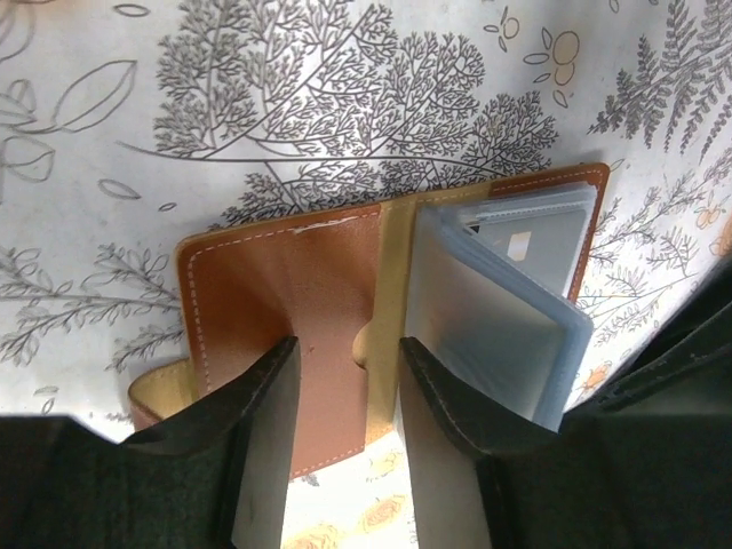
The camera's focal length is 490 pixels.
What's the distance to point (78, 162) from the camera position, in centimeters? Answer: 10.3cm.
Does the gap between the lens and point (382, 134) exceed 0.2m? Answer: No.
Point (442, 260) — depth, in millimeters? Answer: 148mm.
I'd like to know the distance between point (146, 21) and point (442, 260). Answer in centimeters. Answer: 9.6cm.
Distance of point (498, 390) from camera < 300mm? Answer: Yes.
